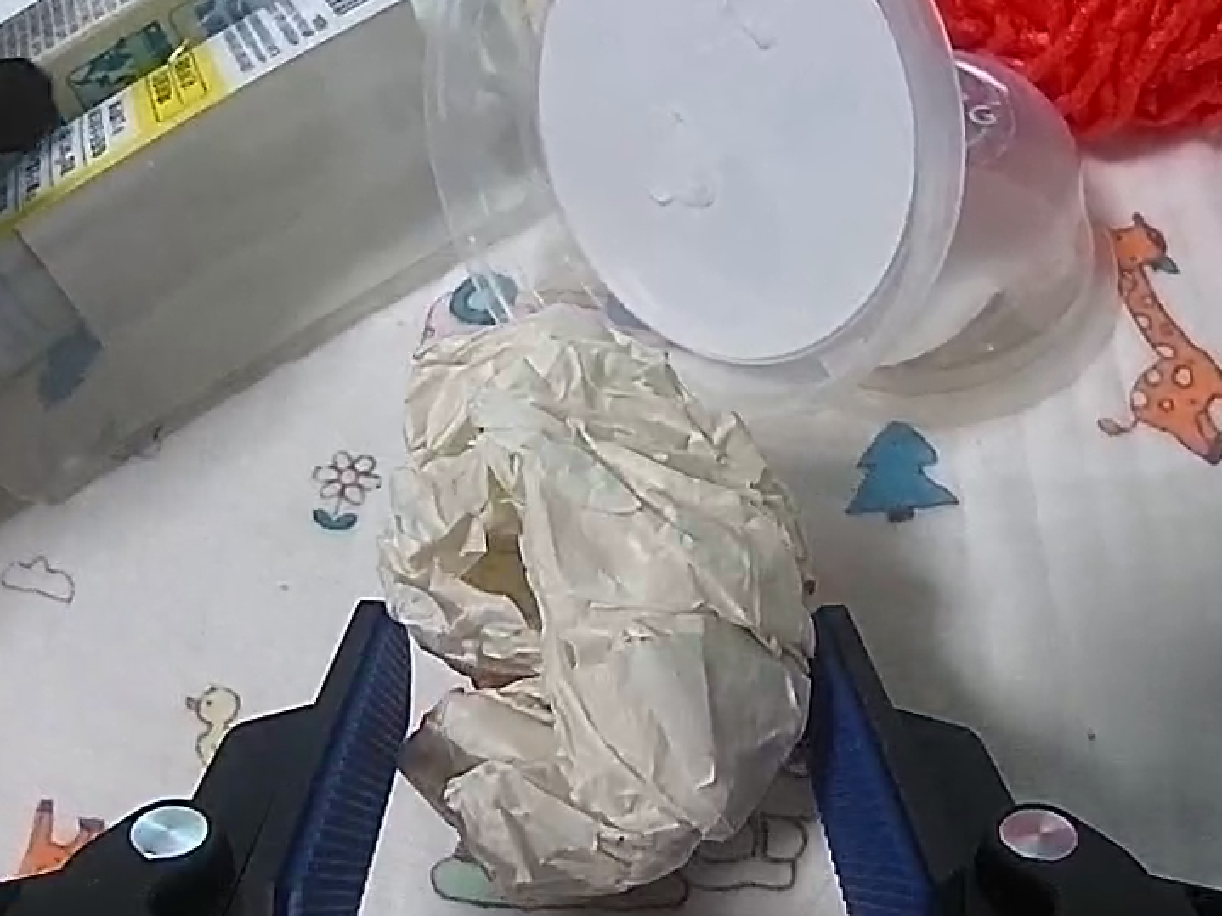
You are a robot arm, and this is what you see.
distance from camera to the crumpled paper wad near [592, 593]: 4 inches
